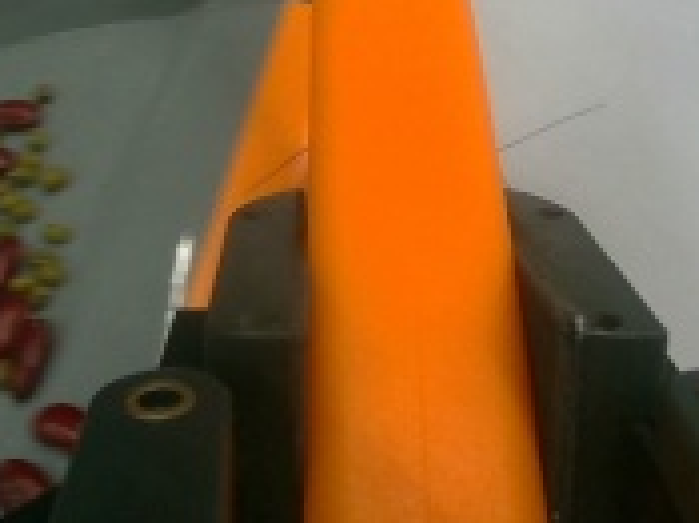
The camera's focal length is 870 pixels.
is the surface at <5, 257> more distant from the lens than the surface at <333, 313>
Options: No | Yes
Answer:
Yes
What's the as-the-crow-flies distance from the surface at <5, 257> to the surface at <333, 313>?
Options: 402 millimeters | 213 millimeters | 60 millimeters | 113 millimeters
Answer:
113 millimeters
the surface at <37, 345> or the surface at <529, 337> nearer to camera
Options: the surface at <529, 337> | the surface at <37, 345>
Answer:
the surface at <529, 337>
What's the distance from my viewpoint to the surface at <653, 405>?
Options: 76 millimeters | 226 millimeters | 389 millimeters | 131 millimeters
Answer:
76 millimeters
